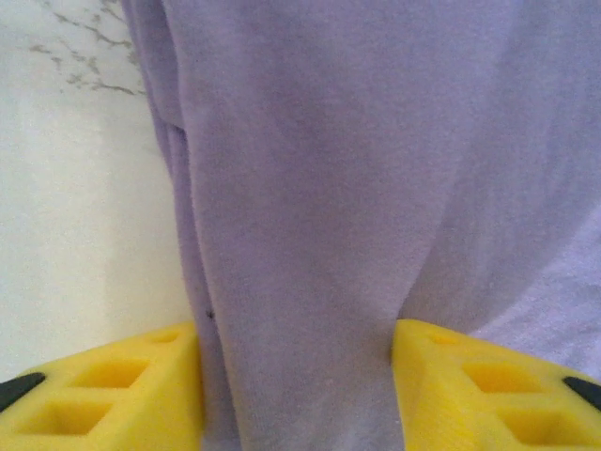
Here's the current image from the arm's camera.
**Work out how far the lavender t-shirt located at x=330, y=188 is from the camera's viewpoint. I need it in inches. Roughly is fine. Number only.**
4

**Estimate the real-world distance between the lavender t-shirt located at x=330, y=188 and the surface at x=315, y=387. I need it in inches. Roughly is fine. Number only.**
2

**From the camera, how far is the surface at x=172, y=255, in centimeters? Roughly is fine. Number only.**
9

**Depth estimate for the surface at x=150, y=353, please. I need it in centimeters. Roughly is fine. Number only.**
7

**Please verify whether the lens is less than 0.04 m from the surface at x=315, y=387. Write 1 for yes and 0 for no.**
0

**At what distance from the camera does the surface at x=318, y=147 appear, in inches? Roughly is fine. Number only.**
4

